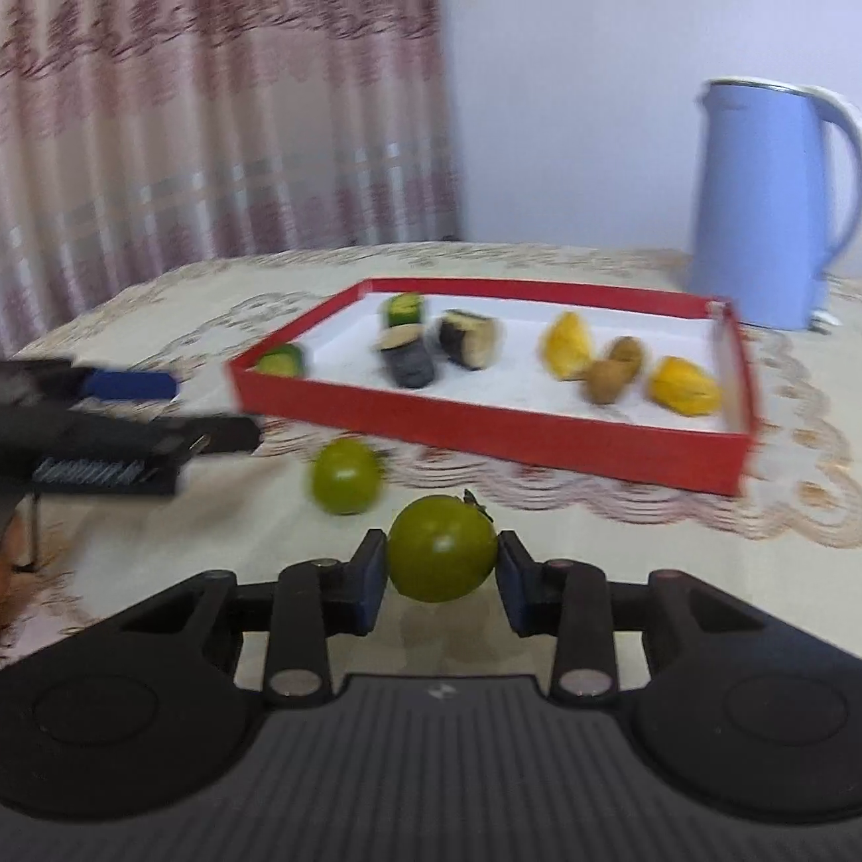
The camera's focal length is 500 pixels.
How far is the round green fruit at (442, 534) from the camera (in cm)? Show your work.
Real size ~ 3.0 cm
Edge pixels: (442, 494), (442, 603)
Apparent size = 603 - 494 = 109 px
Distance = focal length * real size / apparent size = 500 * 3.0 / 109 = 13.8 cm
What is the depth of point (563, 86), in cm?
98.1
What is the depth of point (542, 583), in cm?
9.6
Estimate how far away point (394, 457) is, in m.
0.264
